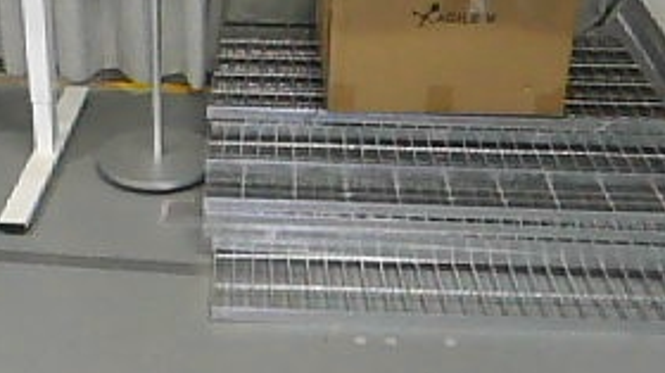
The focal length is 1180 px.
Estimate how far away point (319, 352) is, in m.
2.092
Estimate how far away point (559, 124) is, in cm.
246.2
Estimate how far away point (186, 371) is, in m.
2.046
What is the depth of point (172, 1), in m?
2.979
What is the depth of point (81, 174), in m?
2.698
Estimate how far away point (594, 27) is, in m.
2.940
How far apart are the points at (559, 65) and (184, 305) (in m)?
0.902
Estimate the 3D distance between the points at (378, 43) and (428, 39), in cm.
10.1
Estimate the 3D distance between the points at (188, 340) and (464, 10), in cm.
84.7
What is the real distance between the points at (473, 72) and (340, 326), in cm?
61.3
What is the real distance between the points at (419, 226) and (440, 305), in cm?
17.6
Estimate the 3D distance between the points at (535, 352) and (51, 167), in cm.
113.1
